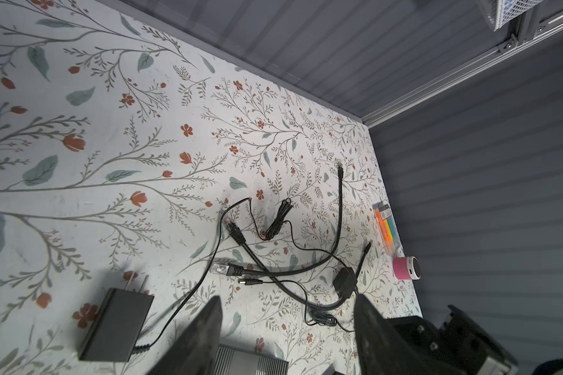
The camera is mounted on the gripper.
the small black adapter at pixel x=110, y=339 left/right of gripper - Left
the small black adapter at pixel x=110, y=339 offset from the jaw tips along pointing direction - 4.4 cm
